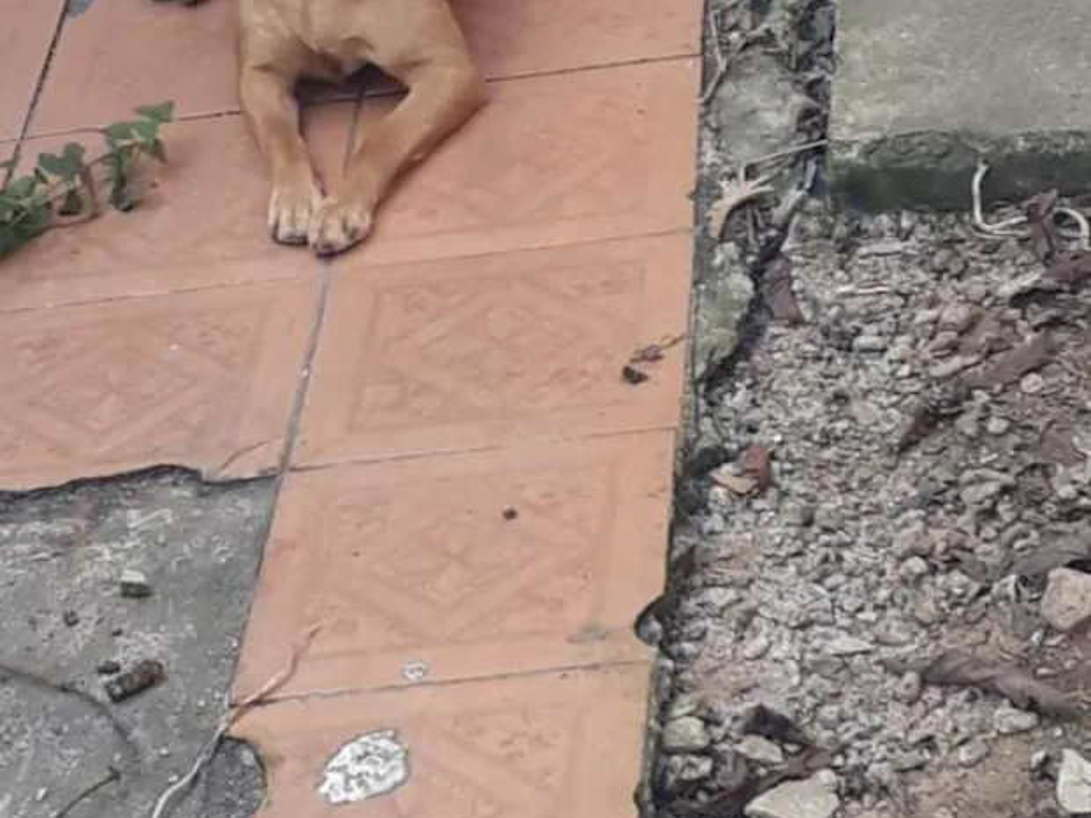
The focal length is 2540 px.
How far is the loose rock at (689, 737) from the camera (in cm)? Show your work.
Opposite edges: (661, 737), (711, 737)
Actual size: about 5.0 cm
Size in pixels = 711 - 661 = 50 px
Depth = focal length * actual size / size in pixels = 2540 * 5.0 / 50 = 254.0 cm
